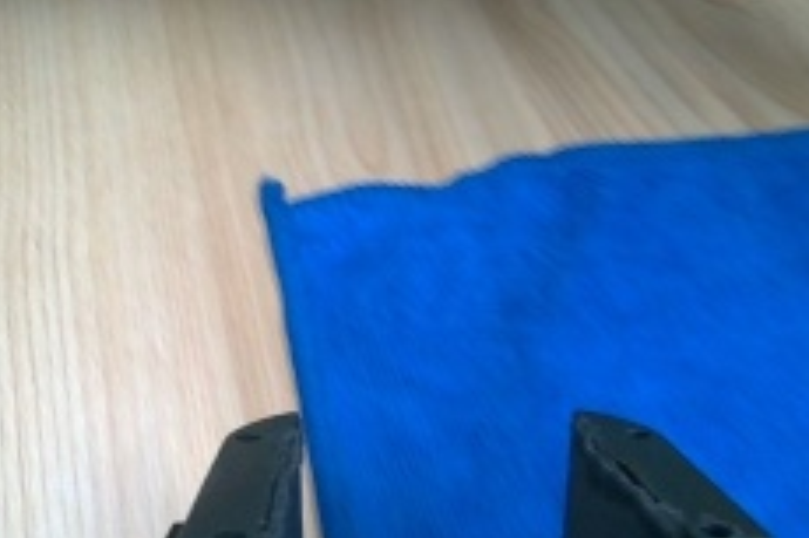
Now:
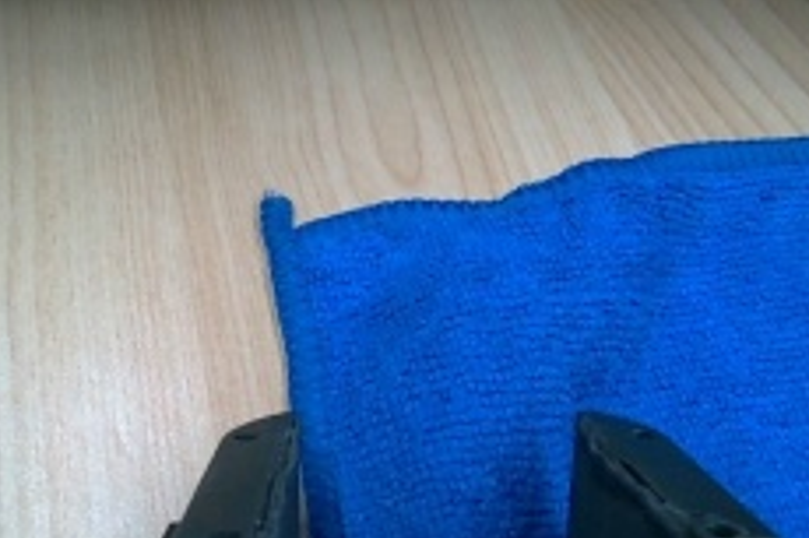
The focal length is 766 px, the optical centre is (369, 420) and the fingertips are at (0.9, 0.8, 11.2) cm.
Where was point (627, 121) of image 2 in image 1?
[548, 127]
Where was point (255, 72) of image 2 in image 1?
[254, 87]
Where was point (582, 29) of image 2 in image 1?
[513, 56]
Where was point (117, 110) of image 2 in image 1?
[146, 114]
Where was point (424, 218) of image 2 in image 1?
[388, 200]
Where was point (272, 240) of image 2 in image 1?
[270, 217]
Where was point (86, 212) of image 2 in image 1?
[125, 190]
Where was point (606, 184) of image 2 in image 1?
[529, 174]
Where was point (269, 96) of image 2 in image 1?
[265, 106]
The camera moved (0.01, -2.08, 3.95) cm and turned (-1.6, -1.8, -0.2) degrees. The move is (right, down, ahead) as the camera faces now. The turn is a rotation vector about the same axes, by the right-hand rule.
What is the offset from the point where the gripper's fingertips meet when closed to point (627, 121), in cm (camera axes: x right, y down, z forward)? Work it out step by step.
Same point in image 1: (548, 127)
Lens distortion: small
Without the rotation = (548, 127) rotated by (1.6, 1.8, 0.2) degrees = (577, 100)
Parallax in x = 577 − 627 = -50 px
Pixels from centre = 577 − 369 = 208 px
Depth = (focal length × move right − pixels from centre × move ahead) ÷ parallax = (766 × 0.01 − 208 × 3.95) ÷ (-50) = (7.66 − 821.6) ÷ (-50) = -813.94 ÷ (-50) = 16.3 cm
Right of the camera = (x − centre x) × depth ÷ focal length = (627 − 369) × 16.3 ÷ 766 = 5.5 cm
Down from the camera = (y − centre y) × depth ÷ focal length = (121 − 420) × 16.3 ÷ 766 = -6.4 cm
From the fingertips = (right, down, depth) − fingertips = (5.5, -6.4, 16.3) − (0.9, 0.8, 11.2) = (4.6, -7.2, 5.1) cm
Between the fingers? no
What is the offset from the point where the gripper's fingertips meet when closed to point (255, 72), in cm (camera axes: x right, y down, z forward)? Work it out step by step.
Same point in image 1: (254, 87)
Lens distortion: small
Without the rotation = (254, 87) rotated by (1.6, 1.8, 0.2) degrees = (278, 62)
Parallax in x = 278 − 255 = 23 px
Pixels from centre = 278 − 369 = -91 px
Depth = (focal length × move right − pixels from centre × move ahead) ÷ parallax = (766 × 0.01 − (-91) × 3.95) ÷ 23 = (7.66 − (-359.45)) ÷ 23 = 367.11 ÷ 23 = 16.0 cm
Right of the camera = (x − centre x) × depth ÷ focal length = (255 − 369) × 16.0 ÷ 766 = -2.4 cm
Down from the camera = (y − centre y) × depth ÷ focal length = (72 − 420) × 16.0 ÷ 766 = -7.3 cm
From the fingertips = (right, down, depth) − fingertips = (-2.4, -7.3, 16.0) − (0.9, 0.8, 11.2) = (-3.3, -8.1, 4.8) cm
Between the fingers? no
